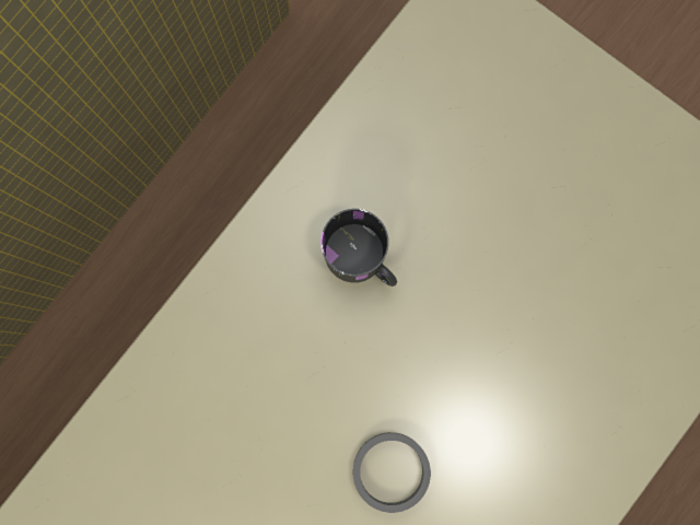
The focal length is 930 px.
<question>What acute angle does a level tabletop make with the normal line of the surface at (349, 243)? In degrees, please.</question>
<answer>90</answer>
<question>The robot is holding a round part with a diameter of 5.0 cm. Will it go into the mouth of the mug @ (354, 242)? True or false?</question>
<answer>true</answer>
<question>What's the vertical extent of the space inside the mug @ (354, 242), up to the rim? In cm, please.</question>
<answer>9.4</answer>
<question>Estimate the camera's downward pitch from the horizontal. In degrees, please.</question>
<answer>83</answer>
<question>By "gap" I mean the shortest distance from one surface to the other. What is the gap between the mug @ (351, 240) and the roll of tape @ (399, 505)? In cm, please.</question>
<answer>17.6</answer>
